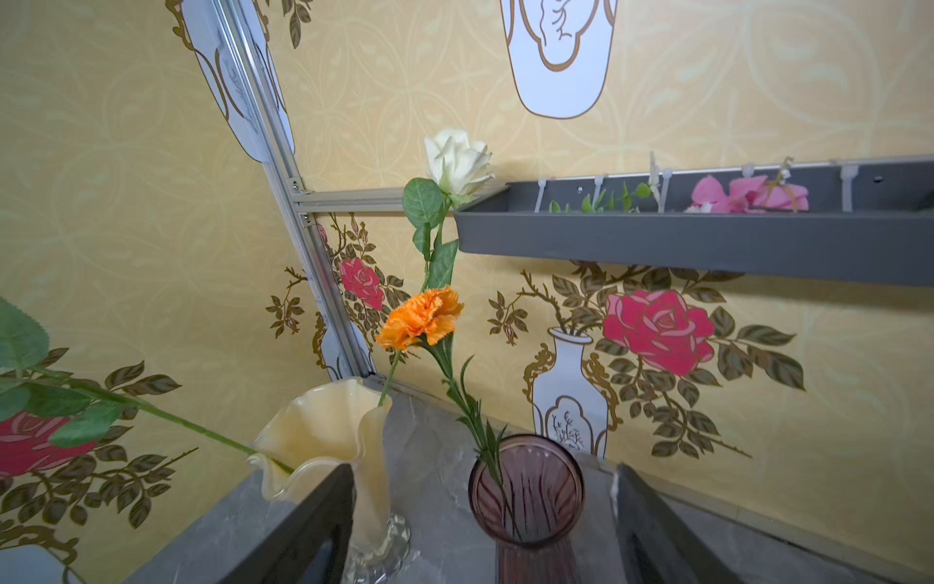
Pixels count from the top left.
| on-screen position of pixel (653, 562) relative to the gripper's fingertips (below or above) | below |
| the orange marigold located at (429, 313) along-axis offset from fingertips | 6.5 inches |
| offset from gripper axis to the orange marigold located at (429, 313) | left: 1.6 inches and down: 1.7 inches |
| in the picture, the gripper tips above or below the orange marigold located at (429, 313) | below |
